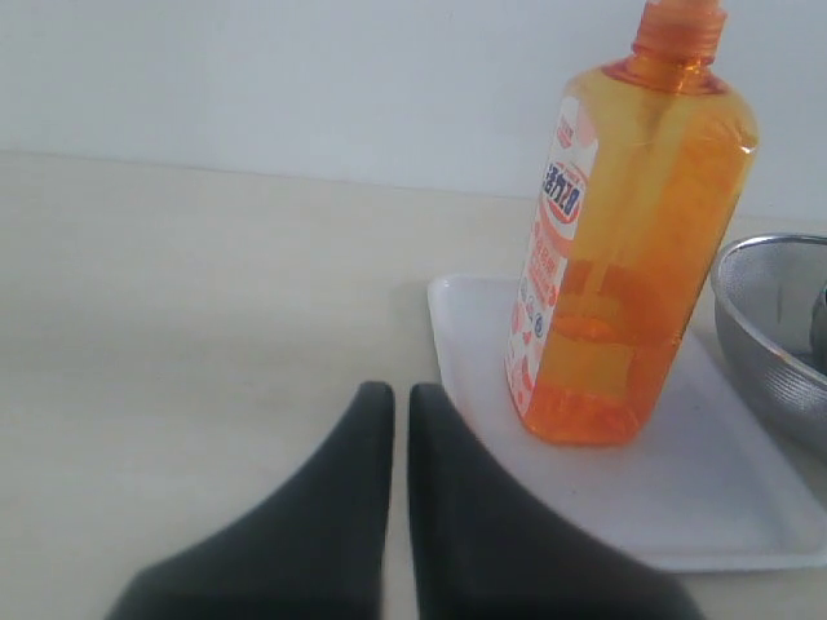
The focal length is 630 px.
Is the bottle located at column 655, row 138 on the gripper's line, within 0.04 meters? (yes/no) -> No.
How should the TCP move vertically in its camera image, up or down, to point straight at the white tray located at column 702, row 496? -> Down.
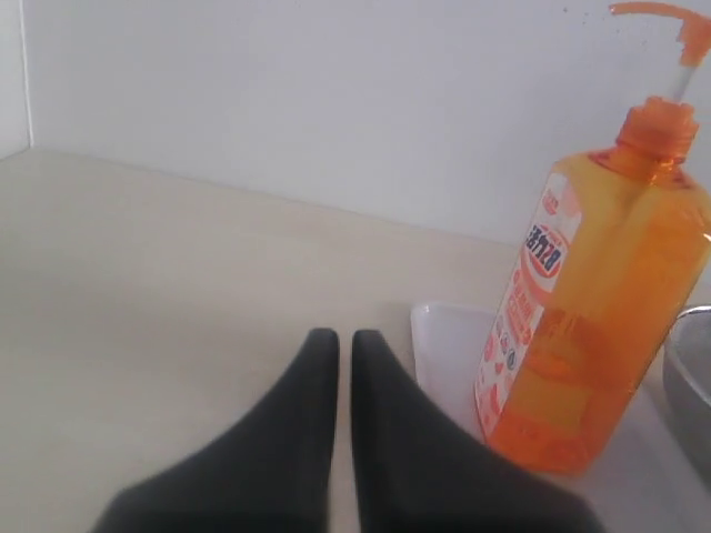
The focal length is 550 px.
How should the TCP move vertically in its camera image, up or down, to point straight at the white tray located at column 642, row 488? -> Down.
